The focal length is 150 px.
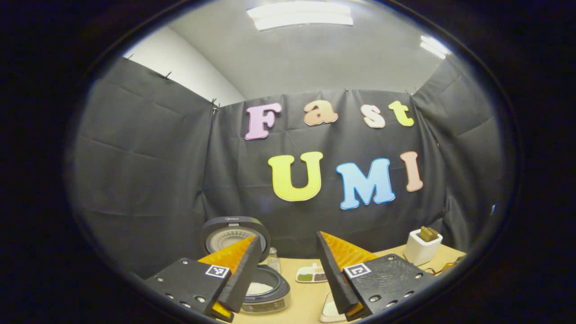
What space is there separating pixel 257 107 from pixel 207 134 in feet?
1.806

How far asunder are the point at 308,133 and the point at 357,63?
2.019 metres

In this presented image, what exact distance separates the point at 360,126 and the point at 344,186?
49.9 cm

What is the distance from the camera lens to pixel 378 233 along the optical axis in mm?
653

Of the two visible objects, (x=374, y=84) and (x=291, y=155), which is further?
(x=374, y=84)

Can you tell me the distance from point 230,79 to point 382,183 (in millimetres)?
2996

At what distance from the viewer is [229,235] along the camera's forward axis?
1.356 ft

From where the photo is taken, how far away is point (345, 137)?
0.906m

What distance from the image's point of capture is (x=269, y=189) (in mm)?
909

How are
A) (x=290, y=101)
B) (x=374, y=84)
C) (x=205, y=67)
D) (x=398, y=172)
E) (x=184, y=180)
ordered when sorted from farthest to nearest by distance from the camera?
1. (x=374, y=84)
2. (x=205, y=67)
3. (x=290, y=101)
4. (x=184, y=180)
5. (x=398, y=172)

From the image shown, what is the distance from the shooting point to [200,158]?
1056 millimetres

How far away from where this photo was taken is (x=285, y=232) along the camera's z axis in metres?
0.786

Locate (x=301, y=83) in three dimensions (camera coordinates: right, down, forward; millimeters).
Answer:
(266, -1715, 2317)

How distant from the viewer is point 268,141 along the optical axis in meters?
1.037

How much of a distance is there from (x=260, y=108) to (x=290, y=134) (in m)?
0.420

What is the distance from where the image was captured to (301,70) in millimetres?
2025

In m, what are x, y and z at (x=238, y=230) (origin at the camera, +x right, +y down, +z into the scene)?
(-0.166, 0.259, 0.419)

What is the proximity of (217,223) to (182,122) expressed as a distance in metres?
0.999

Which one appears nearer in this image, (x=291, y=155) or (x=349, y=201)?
(x=349, y=201)

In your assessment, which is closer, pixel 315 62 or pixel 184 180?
pixel 184 180

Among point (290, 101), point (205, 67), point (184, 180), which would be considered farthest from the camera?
point (205, 67)

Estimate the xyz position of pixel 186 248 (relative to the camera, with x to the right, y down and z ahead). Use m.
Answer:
(-0.705, 0.674, 0.639)

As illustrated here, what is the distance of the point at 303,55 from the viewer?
1.667 meters
